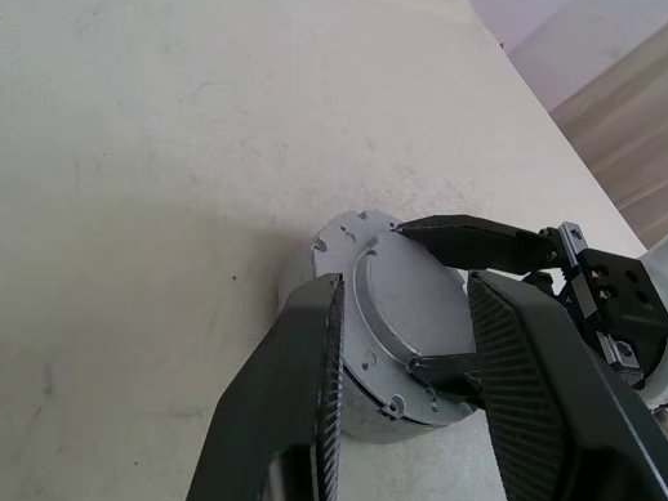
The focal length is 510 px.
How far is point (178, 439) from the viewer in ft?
0.524

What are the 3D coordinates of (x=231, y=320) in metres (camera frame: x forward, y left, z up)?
(0.192, 0.038, -0.026)

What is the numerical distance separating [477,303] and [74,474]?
0.117m

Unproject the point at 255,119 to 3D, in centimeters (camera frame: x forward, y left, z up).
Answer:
(25.9, 3.9, 6.7)

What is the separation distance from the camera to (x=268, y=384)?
0.065 m

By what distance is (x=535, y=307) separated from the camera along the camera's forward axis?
0.247ft

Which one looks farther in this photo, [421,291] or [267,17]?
[267,17]

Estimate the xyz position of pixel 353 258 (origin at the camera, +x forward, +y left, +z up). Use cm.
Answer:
(20.1, -0.8, -0.3)

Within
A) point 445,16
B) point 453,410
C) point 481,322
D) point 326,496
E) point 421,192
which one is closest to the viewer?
point 326,496

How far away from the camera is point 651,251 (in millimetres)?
213

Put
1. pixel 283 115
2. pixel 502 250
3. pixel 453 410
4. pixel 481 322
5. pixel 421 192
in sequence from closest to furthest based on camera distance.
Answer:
pixel 481 322 → pixel 453 410 → pixel 502 250 → pixel 283 115 → pixel 421 192

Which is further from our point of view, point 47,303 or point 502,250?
point 502,250

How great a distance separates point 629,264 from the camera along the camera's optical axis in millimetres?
206

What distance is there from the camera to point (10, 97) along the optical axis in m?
0.182

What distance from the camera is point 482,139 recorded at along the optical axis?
1.425 ft

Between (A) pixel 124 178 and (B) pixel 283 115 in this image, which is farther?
(B) pixel 283 115

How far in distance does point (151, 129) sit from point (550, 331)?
0.189m

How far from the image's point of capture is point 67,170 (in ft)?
0.594

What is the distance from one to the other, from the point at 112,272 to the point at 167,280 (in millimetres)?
19

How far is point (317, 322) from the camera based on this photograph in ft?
0.247

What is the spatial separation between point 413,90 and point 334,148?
138 millimetres

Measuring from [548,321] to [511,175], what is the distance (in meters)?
0.390

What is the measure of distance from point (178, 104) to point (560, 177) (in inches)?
16.69
